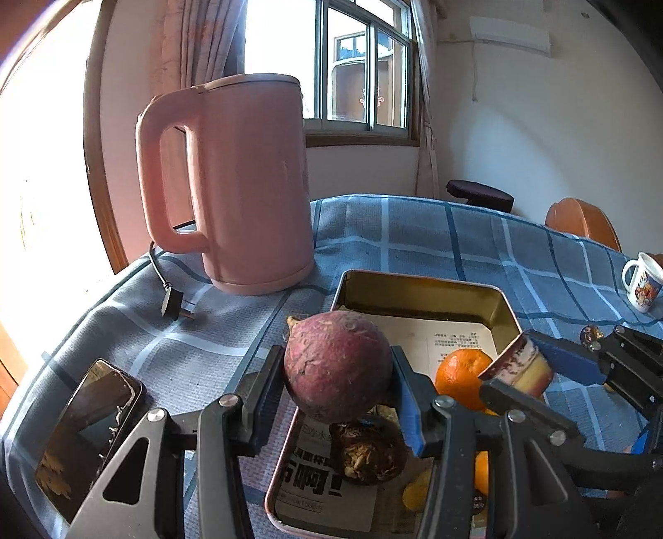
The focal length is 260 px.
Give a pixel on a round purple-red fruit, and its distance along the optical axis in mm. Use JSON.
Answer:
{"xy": [338, 365], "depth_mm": 86}

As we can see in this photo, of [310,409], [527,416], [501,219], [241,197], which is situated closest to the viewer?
[527,416]

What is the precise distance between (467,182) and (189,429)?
2488mm

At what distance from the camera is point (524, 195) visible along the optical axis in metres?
1.844

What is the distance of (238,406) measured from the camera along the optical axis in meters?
0.073

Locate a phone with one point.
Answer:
(89, 431)

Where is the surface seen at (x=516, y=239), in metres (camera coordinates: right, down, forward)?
(0.297, -0.076, 0.331)

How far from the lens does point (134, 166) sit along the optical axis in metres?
0.584

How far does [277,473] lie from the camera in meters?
0.083

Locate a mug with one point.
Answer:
(642, 286)

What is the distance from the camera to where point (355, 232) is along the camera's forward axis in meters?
0.353

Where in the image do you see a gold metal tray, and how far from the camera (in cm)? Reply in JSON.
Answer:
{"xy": [423, 290], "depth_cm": 22.1}

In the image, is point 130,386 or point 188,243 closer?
point 130,386

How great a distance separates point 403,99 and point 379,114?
1.357 ft

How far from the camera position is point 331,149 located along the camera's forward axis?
1275 mm

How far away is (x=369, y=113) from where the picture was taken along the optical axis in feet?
4.941

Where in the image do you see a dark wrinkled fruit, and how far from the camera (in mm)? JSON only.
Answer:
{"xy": [367, 452], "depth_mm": 100}

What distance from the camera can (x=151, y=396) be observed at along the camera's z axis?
149 millimetres

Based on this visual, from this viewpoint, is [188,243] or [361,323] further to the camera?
[188,243]

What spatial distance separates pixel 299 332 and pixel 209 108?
0.687ft

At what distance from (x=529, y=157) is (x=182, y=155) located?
2643mm

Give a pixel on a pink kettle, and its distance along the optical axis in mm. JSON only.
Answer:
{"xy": [236, 182], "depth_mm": 210}

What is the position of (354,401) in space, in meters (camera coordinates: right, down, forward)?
(0.007, 0.042, 0.085)
